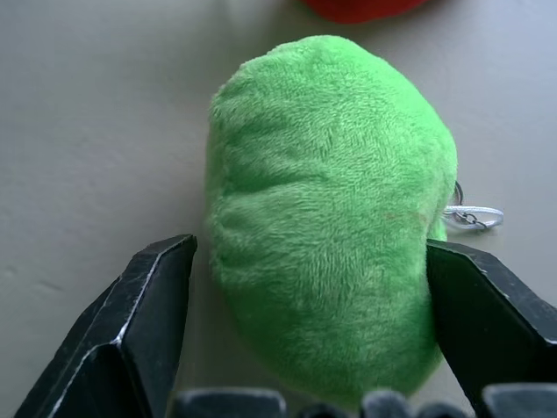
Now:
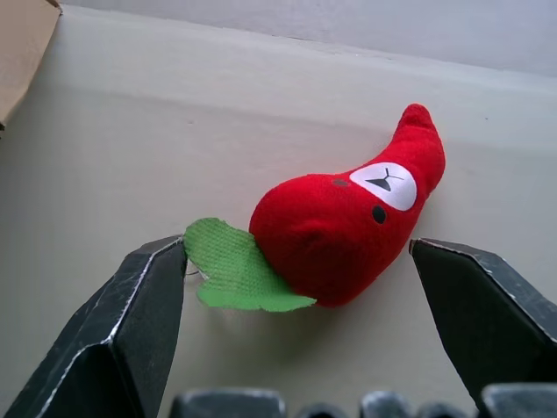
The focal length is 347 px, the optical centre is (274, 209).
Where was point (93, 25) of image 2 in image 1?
out of view
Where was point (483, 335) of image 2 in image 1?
on the gripper
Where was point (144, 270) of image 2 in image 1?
on the gripper
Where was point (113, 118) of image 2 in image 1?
out of view
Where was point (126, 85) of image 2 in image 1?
out of view
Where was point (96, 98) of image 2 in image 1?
out of view
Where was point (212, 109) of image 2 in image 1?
out of view
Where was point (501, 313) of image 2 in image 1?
on the gripper
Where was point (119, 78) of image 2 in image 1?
out of view
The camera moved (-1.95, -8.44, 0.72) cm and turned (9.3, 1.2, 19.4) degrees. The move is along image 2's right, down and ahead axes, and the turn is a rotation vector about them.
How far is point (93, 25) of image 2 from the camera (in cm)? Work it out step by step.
Same point in image 1: out of view, so can't triangulate
Estimated depth ≈ 17.3 cm
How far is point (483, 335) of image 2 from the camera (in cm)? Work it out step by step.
Same point in image 1: it moves with the camera, so can't triangulate
Estimated depth ≈ 7.1 cm
